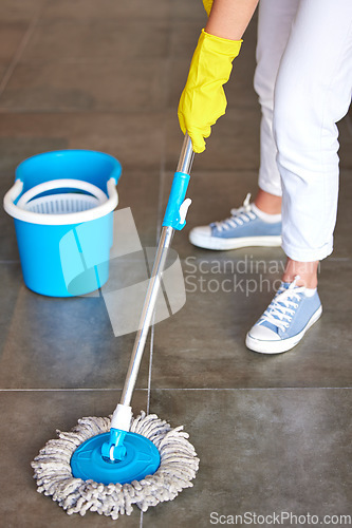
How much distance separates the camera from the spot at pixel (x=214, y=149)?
Somewhere near 359.8 centimetres.
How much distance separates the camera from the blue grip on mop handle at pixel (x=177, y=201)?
Somewhere near 220.6 centimetres.
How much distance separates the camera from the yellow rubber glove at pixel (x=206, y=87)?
Somewhere near 222.6 centimetres.
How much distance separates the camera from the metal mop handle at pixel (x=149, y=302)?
Somewhere near 221.0 centimetres.
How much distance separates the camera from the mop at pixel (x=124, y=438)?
Somewhere near 221.8 centimetres.
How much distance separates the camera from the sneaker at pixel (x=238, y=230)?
Somewhere near 296.7 centimetres.
